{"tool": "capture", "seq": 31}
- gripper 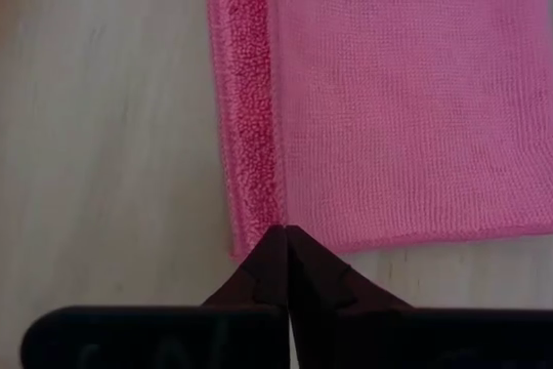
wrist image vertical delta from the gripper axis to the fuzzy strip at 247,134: Up 3 centimetres
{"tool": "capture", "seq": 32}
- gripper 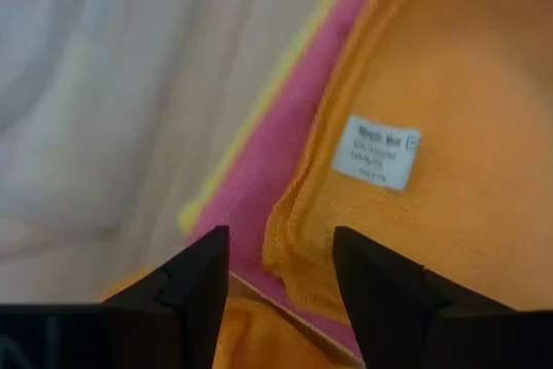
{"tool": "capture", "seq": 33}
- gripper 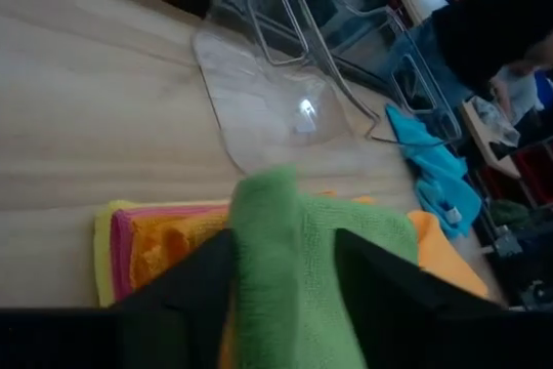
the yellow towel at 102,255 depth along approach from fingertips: 4 centimetres
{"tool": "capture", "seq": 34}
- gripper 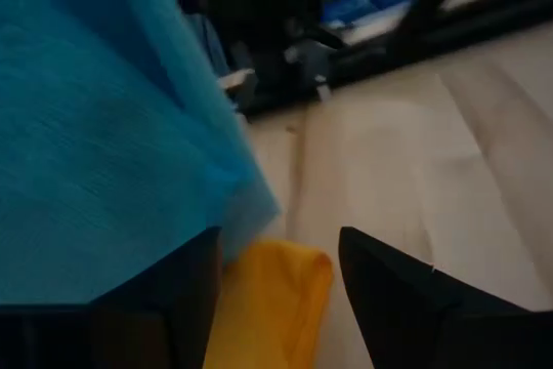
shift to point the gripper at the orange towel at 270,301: Left 0 centimetres; down 7 centimetres
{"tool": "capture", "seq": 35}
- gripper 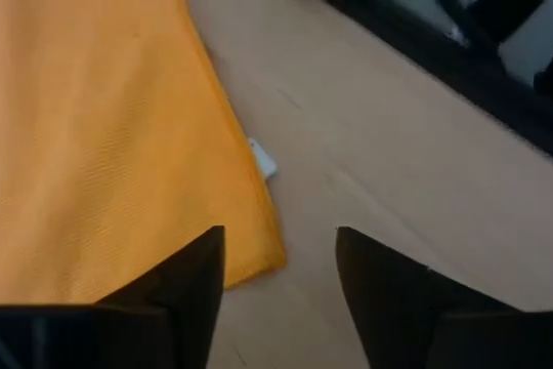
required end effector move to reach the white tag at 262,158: Left 1 centimetre; up 2 centimetres; forward 5 centimetres
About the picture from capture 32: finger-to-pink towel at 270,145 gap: 5 centimetres
